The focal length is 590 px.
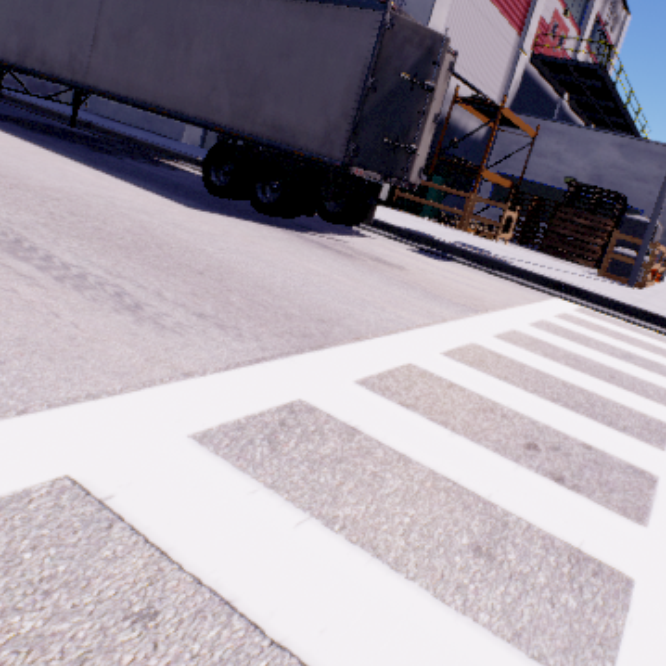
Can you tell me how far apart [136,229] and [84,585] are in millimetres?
5378

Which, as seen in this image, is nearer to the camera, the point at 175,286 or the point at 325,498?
the point at 325,498

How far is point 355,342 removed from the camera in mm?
4817

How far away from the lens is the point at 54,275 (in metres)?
4.48

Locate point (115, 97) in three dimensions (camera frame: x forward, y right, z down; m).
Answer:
(12.95, -4.68, -5.17)

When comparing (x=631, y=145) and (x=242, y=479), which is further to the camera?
(x=631, y=145)

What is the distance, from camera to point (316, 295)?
5958mm

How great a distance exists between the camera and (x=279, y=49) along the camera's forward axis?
10265 mm

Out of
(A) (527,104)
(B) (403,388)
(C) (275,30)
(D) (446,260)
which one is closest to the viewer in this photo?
(B) (403,388)

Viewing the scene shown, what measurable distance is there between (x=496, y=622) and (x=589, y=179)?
23.1m

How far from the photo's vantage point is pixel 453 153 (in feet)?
70.8

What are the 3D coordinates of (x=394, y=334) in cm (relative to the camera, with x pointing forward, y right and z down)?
(533, 57, 0)

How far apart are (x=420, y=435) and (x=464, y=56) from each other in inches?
768

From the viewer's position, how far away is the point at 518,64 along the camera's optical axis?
22.9m

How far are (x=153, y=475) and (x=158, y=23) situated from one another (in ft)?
40.0

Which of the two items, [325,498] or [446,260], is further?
[446,260]

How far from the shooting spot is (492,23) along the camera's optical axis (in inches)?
795

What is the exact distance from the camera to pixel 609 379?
19.1 feet

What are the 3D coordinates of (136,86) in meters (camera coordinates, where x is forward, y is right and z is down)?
(12.57, -4.14, -5.29)

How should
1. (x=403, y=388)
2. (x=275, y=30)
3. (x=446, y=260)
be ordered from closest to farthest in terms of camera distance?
(x=403, y=388) < (x=275, y=30) < (x=446, y=260)

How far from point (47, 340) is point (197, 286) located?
1857 millimetres

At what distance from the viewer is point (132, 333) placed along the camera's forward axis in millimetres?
3818

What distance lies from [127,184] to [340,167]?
3.45m
